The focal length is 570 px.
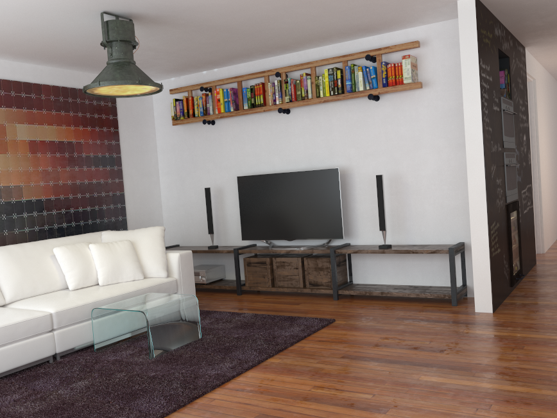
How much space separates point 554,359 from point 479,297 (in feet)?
4.06

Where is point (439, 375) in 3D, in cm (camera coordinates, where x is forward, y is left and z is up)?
(325, -93, -96)

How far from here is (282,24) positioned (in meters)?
4.83

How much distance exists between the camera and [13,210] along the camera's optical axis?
5382mm

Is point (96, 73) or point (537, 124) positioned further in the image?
point (537, 124)

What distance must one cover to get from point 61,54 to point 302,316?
3269 millimetres

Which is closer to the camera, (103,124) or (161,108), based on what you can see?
(103,124)

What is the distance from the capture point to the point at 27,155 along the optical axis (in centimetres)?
553

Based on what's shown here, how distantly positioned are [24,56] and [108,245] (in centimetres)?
196

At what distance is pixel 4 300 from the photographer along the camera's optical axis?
14.2 feet

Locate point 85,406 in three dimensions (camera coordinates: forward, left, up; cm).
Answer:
(316, 107, -109)

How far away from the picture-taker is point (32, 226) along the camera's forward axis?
18.2 ft

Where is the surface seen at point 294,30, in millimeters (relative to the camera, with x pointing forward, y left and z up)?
(5061, -146, 1585)

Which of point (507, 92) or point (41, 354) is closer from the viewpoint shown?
point (41, 354)

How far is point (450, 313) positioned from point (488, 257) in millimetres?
549

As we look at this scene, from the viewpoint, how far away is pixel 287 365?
3647 mm

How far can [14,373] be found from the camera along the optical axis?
12.7 ft

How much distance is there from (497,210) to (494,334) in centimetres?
125

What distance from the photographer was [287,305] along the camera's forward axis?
17.8ft

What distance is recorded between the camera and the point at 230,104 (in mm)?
6204

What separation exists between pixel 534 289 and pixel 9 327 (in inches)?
174

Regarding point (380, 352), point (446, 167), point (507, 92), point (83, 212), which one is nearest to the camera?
point (380, 352)

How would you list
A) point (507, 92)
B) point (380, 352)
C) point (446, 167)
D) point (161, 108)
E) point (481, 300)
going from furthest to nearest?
point (161, 108), point (507, 92), point (446, 167), point (481, 300), point (380, 352)
